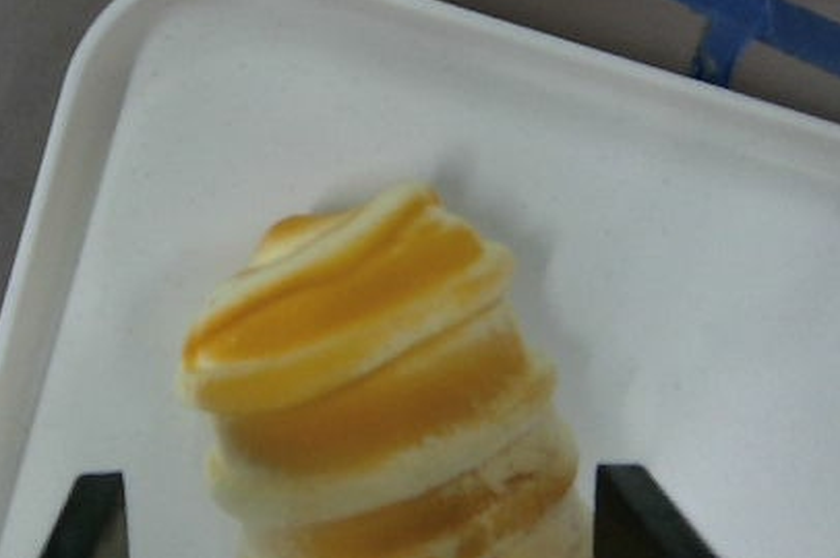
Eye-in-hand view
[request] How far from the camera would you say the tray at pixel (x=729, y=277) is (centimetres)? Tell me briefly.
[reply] Roughly 20.3 cm.
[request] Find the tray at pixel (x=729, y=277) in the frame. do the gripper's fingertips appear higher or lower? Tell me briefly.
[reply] The gripper's fingertips are lower in the frame.
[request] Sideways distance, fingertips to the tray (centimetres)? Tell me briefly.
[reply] Approximately 8.2 cm right.
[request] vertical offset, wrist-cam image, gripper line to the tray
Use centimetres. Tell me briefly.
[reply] Offset is 2.8 cm up.
